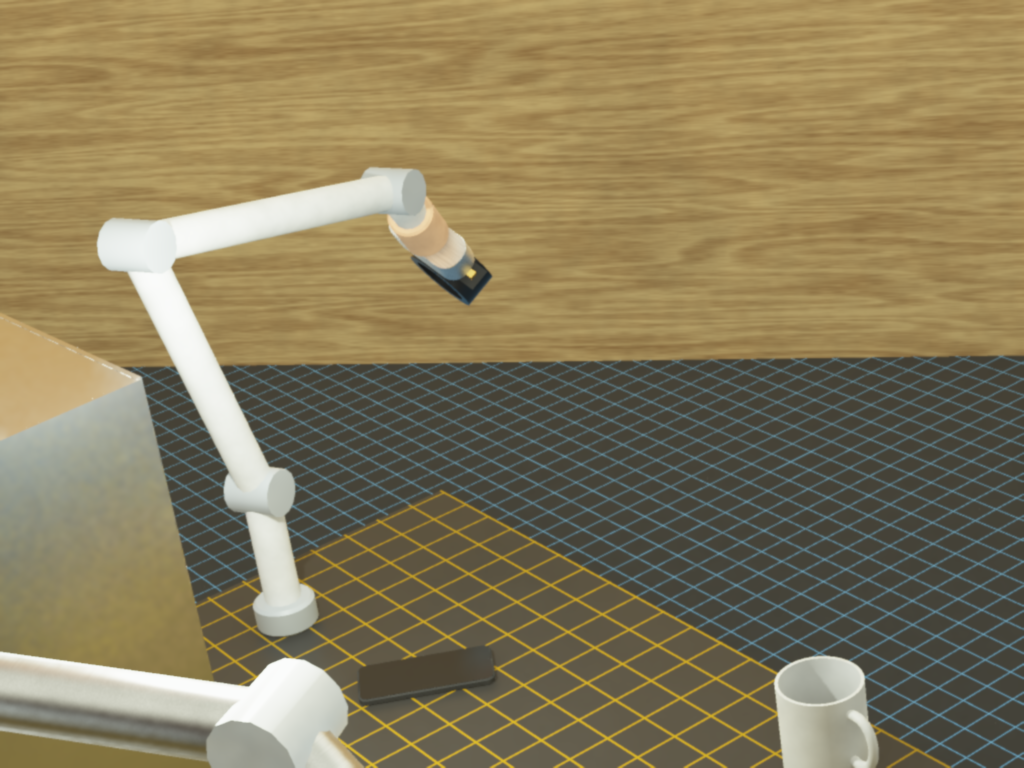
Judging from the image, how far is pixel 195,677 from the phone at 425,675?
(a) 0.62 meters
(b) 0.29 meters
(b) 0.29 meters
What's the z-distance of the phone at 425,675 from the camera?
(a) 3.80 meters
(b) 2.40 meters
(b) 2.40 meters
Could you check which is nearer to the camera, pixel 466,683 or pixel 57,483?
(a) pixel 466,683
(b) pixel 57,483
(b) pixel 57,483
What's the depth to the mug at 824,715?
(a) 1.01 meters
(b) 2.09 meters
(b) 2.09 meters
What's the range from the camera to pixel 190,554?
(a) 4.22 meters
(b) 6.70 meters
(a) 4.22 meters
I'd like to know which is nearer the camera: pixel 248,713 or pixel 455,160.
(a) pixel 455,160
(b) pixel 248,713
(b) pixel 248,713
